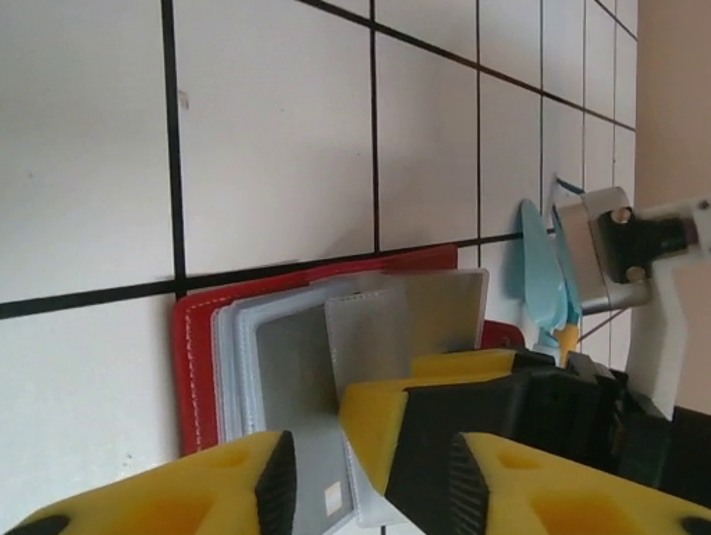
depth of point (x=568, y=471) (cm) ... 7
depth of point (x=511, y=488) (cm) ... 7
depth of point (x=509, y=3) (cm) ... 34
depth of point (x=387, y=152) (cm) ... 25
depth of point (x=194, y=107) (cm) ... 17
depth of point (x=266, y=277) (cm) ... 19
